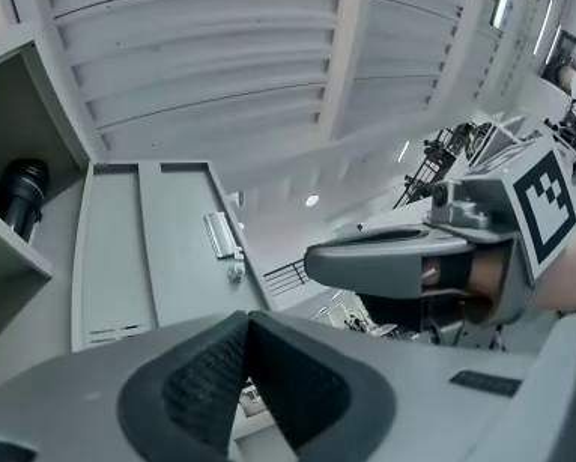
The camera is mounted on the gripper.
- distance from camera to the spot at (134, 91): 98.8 cm.
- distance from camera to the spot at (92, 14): 54.3 cm.
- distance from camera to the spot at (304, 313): 692.3 cm.
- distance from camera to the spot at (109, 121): 103.7 cm.
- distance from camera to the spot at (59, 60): 55.4 cm.
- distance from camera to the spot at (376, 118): 229.4 cm.
